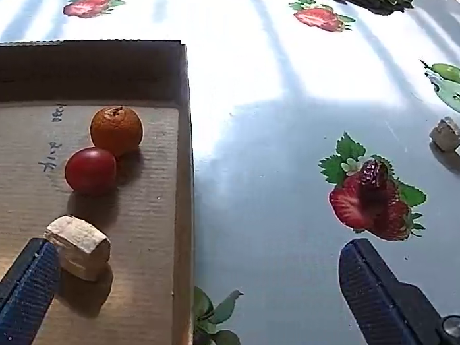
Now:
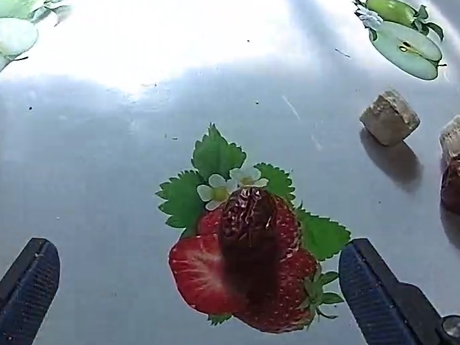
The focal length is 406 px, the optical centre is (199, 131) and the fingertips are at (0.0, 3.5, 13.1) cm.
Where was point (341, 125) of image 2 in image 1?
[418, 138]
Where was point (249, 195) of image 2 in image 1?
[375, 163]
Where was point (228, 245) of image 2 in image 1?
[363, 190]
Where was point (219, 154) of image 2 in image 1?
[350, 147]
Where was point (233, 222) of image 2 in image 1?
[368, 175]
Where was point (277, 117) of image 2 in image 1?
[381, 130]
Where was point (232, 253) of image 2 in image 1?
[365, 195]
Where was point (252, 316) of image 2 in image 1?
[376, 231]
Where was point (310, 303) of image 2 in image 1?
[406, 227]
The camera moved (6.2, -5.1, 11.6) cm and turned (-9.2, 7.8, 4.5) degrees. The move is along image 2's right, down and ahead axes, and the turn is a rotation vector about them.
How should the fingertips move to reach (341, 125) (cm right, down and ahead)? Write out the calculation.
Match in image 1: (418, 138)
Lens distortion: significant, but it mostly cancels in the depth
Without the rotation = (418, 138) rotated by (9.2, -7.8, -4.5) degrees = (351, 60)
Shift in y = 60 - 125 = -65 px
Pixels from centre = 60 - 131 = -71 px
Depth = (focal length * move down - pixels from centre * move ahead) / shift = (406 * (-5.1) - (-71) * 11.6) / (-65) = (-2070.6 - (-823.6)) / (-65) = -1247 / (-65) = 19.2 cm
Right of the camera: about 7.0 cm
Down from the camera: about -0.3 cm
From the fingertips = (right, down, depth) - fingertips = (7.0, -0.3, 19.2) - (0.0, 3.5, 13.1) = (7.0, -3.8, 6.1) cm
Between the fingers? no
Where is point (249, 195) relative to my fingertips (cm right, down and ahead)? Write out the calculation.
Match in image 1: (375, 163)
Lens distortion: significant, but it mostly cancels in the depth
Without the rotation = (375, 163) rotated by (9.2, -7.8, -4.5) degrees = (312, 86)
Shift in y = 86 - 195 = -109 px
Pixels from centre = 86 - 131 = -45 px
Depth = (focal length * move down - pixels from centre * move ahead) / shift = (406 * (-5.1) - (-45) * 11.6) / (-109) = (-2070.6 - (-522)) / (-109) = -1548.6 / (-109) = 14.2 cm
Right of the camera = (x - centre x) * depth / focal length = (249 - 199) * 14.2 / 406 = 1.7 cm
Down from the camera = (y - centre y) * depth / focal length = (195 - 131) * 14.2 / 406 = 2.2 cm
From the fingertips = (right, down, depth) - fingertips = (1.7, 2.2, 14.2) - (0.0, 3.5, 13.1) = (1.7, -1.3, 1.1) cm
Between the fingers? maybe
